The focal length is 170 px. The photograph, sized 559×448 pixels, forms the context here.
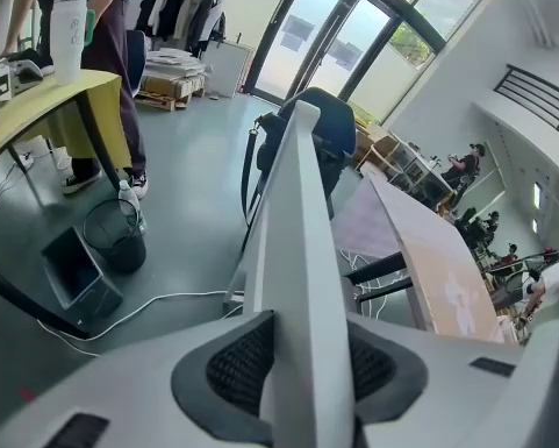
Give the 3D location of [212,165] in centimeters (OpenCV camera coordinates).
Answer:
(-53.6, -45.7, 132.7)

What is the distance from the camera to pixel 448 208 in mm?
3571

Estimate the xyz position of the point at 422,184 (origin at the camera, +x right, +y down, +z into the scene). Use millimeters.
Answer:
(1990, -573, 1975)

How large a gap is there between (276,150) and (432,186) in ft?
8.36

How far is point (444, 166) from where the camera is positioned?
2.57 m

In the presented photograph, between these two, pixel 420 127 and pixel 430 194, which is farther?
pixel 420 127

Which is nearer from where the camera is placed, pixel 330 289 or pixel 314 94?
pixel 330 289

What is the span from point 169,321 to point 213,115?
205.0 cm

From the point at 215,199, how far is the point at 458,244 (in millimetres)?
1340

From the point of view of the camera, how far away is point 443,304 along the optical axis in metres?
0.24

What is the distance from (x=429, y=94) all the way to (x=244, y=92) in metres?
3.27

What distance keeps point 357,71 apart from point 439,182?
2260 mm

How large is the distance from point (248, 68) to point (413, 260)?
3360 mm

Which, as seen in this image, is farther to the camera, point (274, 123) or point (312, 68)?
point (312, 68)

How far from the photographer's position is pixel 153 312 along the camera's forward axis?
64.8cm

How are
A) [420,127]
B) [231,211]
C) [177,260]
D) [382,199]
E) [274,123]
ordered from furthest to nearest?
1. [420,127]
2. [231,211]
3. [177,260]
4. [274,123]
5. [382,199]

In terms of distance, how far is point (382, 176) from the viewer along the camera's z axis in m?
2.35

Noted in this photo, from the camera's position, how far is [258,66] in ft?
7.66

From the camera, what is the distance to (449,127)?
2314 millimetres

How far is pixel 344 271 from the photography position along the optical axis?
1.20 meters

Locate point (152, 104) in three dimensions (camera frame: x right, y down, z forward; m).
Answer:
(-1.418, -1.304, 1.519)

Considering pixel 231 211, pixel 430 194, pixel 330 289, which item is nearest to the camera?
pixel 330 289

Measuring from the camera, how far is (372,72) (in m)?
2.23
